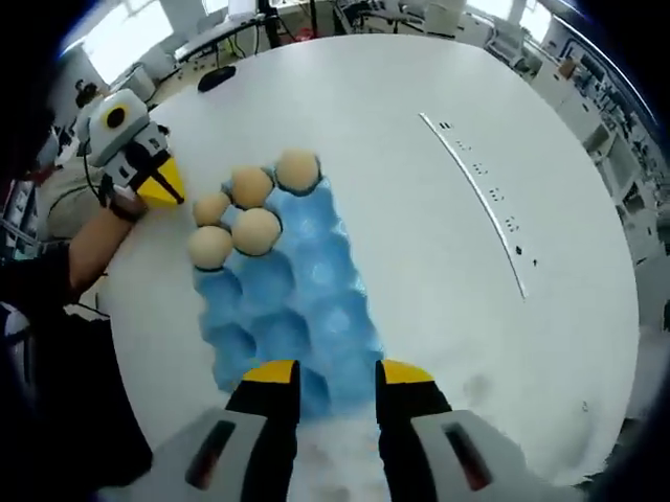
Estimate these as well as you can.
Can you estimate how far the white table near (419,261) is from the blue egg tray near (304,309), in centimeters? Roughly 11.8cm.
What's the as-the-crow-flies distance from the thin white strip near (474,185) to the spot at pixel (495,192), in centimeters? About 3.4cm apart.
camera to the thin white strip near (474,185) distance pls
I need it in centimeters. Roughly 22.7cm.
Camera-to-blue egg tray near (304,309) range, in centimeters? Roughly 16.2cm from the viewpoint.
